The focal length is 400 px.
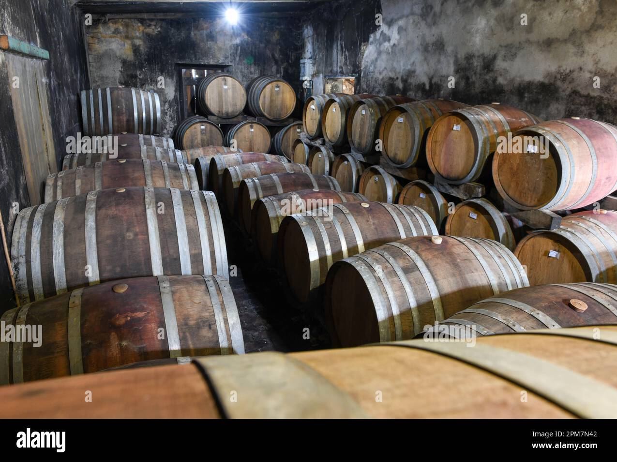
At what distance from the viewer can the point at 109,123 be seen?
23.2 feet

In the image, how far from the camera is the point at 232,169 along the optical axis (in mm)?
5893

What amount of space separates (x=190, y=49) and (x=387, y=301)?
10618mm

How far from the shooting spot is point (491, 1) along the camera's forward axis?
5.53 meters

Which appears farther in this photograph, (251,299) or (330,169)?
(330,169)

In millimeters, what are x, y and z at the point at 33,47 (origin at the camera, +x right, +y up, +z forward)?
(-2892, 1931, 4159)

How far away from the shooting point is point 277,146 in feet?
34.2

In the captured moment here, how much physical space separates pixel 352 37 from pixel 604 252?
7637 millimetres

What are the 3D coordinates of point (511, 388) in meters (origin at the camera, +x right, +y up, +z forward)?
(0.41, -0.32, 0.81)

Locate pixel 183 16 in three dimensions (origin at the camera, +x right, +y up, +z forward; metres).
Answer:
(-3.32, 5.69, 10.51)

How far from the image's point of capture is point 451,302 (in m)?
2.63

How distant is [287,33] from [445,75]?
6887 millimetres

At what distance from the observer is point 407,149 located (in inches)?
212

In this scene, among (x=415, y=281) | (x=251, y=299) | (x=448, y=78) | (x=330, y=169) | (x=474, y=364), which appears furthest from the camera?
(x=330, y=169)

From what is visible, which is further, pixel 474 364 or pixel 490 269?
pixel 490 269

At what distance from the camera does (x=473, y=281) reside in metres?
2.69

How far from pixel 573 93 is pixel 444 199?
1812mm

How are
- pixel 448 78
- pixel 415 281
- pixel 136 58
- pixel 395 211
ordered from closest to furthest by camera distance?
pixel 415 281
pixel 395 211
pixel 448 78
pixel 136 58

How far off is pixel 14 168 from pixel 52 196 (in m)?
0.54

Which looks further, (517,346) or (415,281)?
(415,281)

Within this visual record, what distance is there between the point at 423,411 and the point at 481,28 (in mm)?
6388

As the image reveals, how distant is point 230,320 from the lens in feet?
7.16

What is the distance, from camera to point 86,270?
257cm
